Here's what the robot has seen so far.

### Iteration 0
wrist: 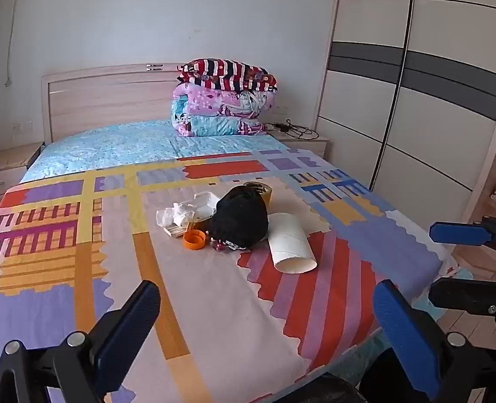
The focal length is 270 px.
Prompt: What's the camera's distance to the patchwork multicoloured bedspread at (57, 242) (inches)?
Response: 12.3 inches

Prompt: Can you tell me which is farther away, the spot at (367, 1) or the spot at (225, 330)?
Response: the spot at (367, 1)

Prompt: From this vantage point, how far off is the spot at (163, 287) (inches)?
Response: 11.3 inches


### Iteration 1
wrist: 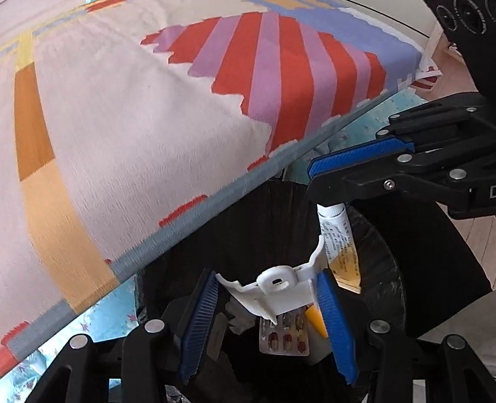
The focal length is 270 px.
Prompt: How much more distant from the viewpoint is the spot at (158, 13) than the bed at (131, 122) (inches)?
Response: 4.7 inches

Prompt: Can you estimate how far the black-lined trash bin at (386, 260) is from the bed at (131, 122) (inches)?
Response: 9.7 inches

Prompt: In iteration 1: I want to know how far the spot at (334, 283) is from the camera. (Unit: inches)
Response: 4.0 inches

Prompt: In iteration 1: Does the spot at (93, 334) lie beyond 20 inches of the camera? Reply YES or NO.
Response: NO

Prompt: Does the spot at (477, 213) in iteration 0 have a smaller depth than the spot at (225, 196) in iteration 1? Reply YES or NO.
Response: NO

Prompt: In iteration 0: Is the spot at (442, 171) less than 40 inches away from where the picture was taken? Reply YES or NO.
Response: NO

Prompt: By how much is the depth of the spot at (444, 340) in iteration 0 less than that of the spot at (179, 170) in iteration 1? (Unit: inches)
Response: 2.5 inches

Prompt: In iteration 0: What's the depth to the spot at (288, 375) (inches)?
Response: 8.6 inches

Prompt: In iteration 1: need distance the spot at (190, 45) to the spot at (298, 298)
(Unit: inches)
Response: 8.0 inches

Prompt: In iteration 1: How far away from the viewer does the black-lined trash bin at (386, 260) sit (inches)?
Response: 9.1 inches

